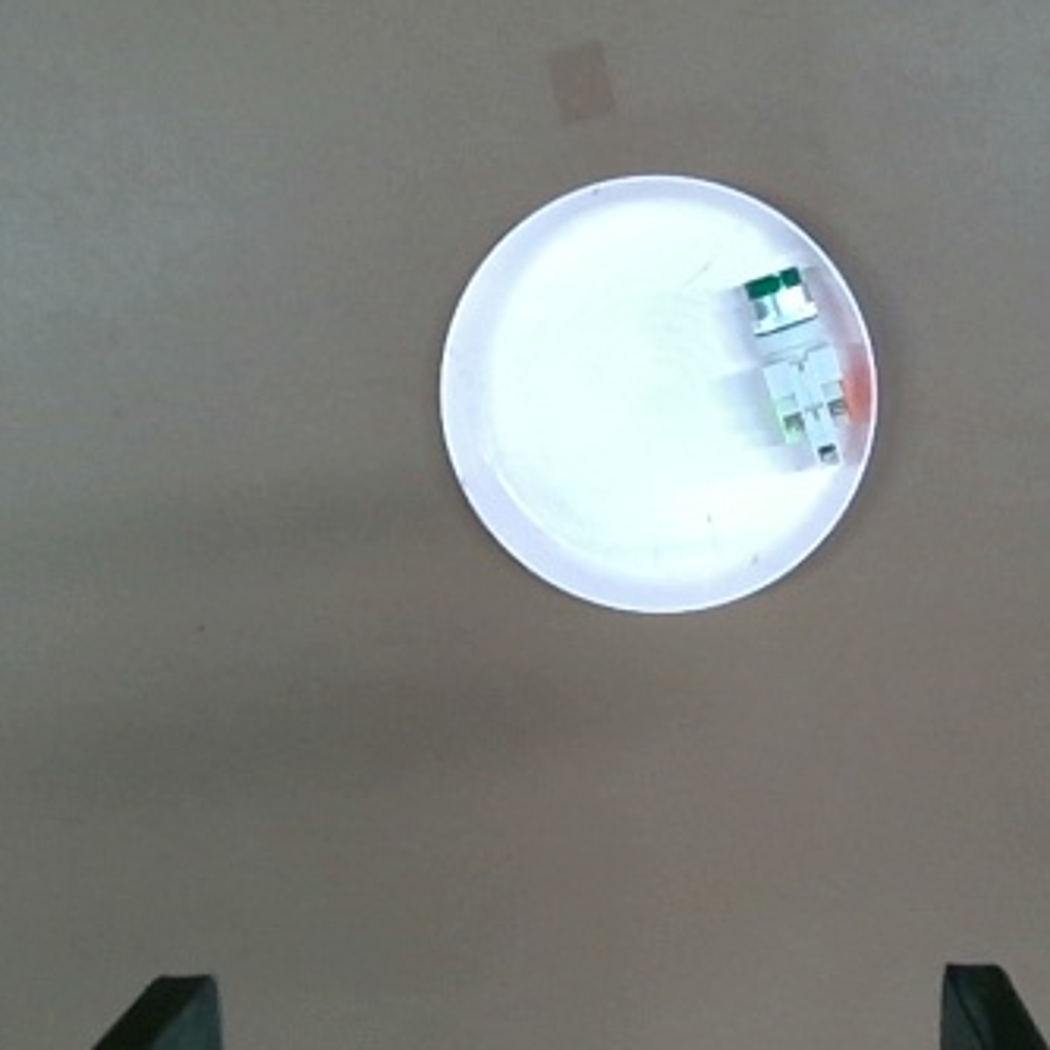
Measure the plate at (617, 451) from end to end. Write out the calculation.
True size ~ 18.5 cm
Endpoints: (658, 177), (658, 611)
Size in pixels = 611 - 177 = 434 px
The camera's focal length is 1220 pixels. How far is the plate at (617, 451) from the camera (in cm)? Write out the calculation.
Distance = focal length * true size / size in pixels = 1220 * 18.5 / 434 = 52.0 cm
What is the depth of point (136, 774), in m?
0.582
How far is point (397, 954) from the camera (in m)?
0.596
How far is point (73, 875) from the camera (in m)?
0.596
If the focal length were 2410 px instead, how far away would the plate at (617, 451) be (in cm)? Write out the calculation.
Distance = focal length * true size / size in pixels = 2410 * 18.5 / 434 = 102.7 cm
